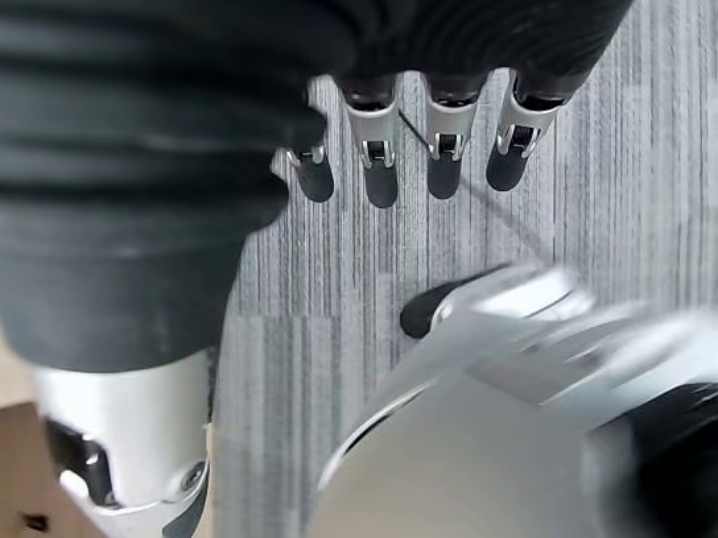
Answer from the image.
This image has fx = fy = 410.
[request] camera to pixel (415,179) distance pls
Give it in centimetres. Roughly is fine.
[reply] 62cm
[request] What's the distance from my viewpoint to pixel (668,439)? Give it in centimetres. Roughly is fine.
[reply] 11cm
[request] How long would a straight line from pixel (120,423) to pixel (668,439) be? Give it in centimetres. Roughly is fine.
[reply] 13cm
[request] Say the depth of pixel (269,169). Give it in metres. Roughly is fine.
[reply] 0.06m
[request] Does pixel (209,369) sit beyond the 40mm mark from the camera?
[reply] yes
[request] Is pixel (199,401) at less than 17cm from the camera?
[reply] yes
